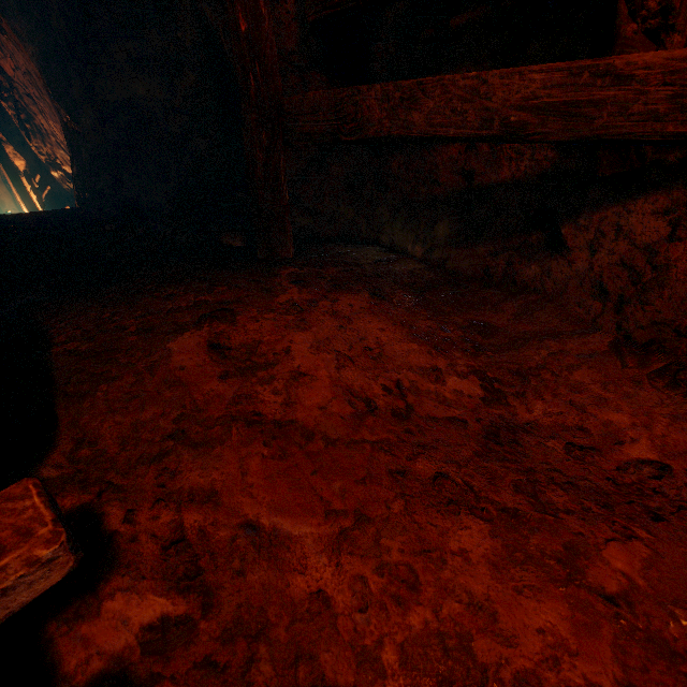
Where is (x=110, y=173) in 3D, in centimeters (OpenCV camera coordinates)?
(-289, -210, 425)

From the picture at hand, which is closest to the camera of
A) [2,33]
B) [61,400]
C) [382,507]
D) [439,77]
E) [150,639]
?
[150,639]

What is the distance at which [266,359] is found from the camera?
1.41m

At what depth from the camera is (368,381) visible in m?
1.37

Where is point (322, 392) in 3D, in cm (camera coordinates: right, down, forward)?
(-8, 18, 126)

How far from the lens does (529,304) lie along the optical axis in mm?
1712

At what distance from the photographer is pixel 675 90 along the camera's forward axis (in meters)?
1.05

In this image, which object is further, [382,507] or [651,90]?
[651,90]

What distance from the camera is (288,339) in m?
1.49

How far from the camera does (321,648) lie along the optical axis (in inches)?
28.6

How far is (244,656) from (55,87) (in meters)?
6.53

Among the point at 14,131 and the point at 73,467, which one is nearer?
the point at 73,467

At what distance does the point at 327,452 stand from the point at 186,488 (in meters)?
0.43

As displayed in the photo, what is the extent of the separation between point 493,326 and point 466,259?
0.63 m

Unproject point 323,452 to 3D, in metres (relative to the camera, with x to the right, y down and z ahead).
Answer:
(-0.06, 0.35, 1.09)

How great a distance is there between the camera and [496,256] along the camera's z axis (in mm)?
1954

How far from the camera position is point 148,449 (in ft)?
3.80

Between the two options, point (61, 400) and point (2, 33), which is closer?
point (61, 400)

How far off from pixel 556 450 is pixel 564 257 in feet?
3.13

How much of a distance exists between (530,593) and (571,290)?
1.30 metres

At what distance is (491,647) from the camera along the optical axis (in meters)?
0.68

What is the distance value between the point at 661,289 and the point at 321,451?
1.36m

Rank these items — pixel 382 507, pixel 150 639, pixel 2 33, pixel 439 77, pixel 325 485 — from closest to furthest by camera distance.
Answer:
pixel 150 639
pixel 382 507
pixel 325 485
pixel 439 77
pixel 2 33
